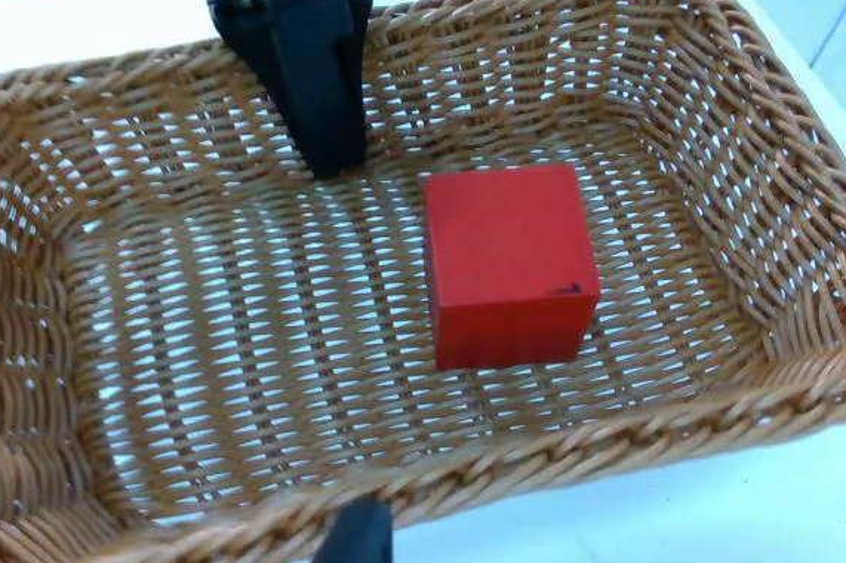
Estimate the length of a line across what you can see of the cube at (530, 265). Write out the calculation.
True span: about 5.5 cm
Edges: (430, 274), (594, 260)
Span in pixels = sqrt((594 - 430)^2 + (274 - 260)^2) = 165 px
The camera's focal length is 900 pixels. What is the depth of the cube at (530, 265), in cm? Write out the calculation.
Depth = focal length * true span / span in pixels = 900 * 5.5 / 165 = 30.0 cm
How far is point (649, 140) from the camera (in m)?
0.392
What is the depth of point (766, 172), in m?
0.339
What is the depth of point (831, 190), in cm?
31.3
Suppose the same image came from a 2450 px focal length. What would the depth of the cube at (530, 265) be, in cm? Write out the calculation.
Depth = focal length * true span / span in pixels = 2450 * 5.5 / 165 = 81.7 cm
